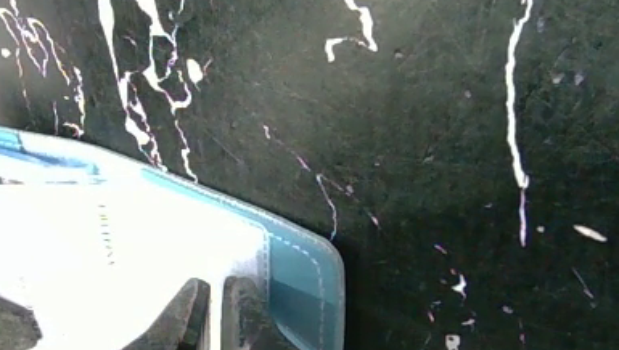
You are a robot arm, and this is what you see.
**Please compare the spot at pixel (549, 40) and the spot at pixel (211, 297) and say which is nearer to the camera.**
the spot at pixel (549, 40)

**Is the spot at pixel (259, 284) or the spot at pixel (605, 267) the nearer one?**
the spot at pixel (605, 267)

**I'd like the distance from the camera to the spot at pixel (307, 13). No need to be exact.**
12 cm

**Length of the straight line joining the spot at pixel (259, 284) and the spot at pixel (49, 2)? No need to be exact.**
8 cm

**Determine the distance from the spot at pixel (549, 40) to the spot at pixel (307, 13). No need to be exact.**
4 cm

**Depth of the spot at pixel (26, 162) from the viewer? No need to be exact.**
18 cm

